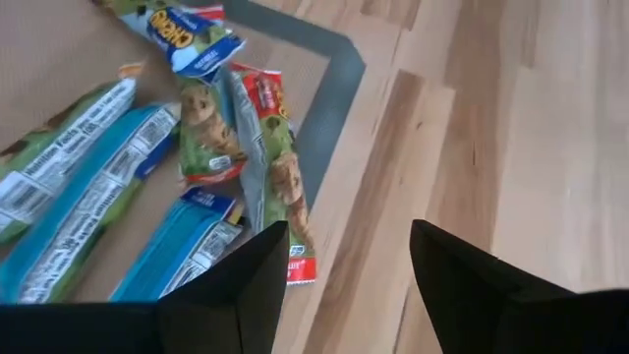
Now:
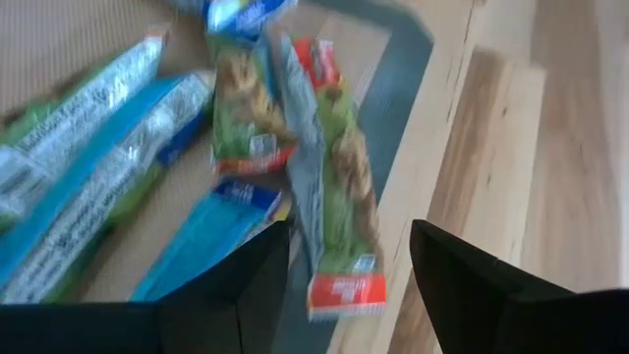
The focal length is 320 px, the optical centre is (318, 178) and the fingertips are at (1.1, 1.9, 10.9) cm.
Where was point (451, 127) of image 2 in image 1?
[375, 138]
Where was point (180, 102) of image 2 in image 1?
[153, 132]
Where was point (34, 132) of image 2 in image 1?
[37, 160]
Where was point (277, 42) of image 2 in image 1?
[231, 76]
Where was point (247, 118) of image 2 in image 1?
[206, 143]
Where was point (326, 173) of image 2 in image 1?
[266, 185]
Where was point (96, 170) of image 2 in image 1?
[89, 188]
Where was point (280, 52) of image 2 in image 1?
[234, 83]
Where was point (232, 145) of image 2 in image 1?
[196, 164]
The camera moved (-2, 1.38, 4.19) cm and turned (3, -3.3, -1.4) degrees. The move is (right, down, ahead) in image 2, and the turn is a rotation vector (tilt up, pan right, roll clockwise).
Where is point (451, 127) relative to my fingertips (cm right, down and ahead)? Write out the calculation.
Same point in image 1: (375, 138)
Lens distortion: small
Without the rotation = (375, 138) rotated by (-3, 3.3, 1.4) degrees = (395, 156)
Parallax in x = 395 - 451 = -56 px
Pixels from centre = 395 - 318 = 77 px
Depth = (focal length * move right - pixels from centre * move ahead) / parallax = (320 * (-2) - 77 * 4.19) / (-56) = (-640 - 322.63) / (-56) = -962.63 / (-56) = 17.2 cm
Right of the camera = (x - centre x) * depth / focal length = (451 - 318) * 17.2 / 320 = 7.1 cm
Down from the camera = (y - centre y) * depth / focal length = (127 - 178) * 17.2 / 320 = -2.7 cm
From the fingertips = (right, down, depth) - fingertips = (7.1, -2.7, 17.2) - (1.1, 1.9, 10.9) = (6.0, -4.6, 6.3) cm
If I closed now, would that point be between the fingertips? no
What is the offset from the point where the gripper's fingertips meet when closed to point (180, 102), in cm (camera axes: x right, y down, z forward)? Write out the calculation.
Same point in image 1: (153, 132)
Lens distortion: small
Without the rotation = (153, 132) rotated by (-3, 3.3, 1.4) degrees = (178, 146)
Parallax in y = 146 - 102 = 44 px
Pixels from centre = 146 - 178 = -32 px
Depth = (focal length * move down - pixels from centre * move ahead) / parallax = (320 * 1.38 - (-32) * 4.19) / 44 = (441.6 - (-134.08)) / 44 = 575.68 / 44 = 13.1 cm
Right of the camera = (x - centre x) * depth / focal length = (180 - 318) * 13.1 / 320 = -5.6 cm
Down from the camera = (y - centre y) * depth / focal length = (102 - 178) * 13.1 / 320 = -3.1 cm
From the fingertips = (right, down, depth) - fingertips = (-5.6, -3.1, 13.1) - (1.1, 1.9, 10.9) = (-6.7, -5.0, 2.2) cm
If I closed now, would that point be between the fingertips? no
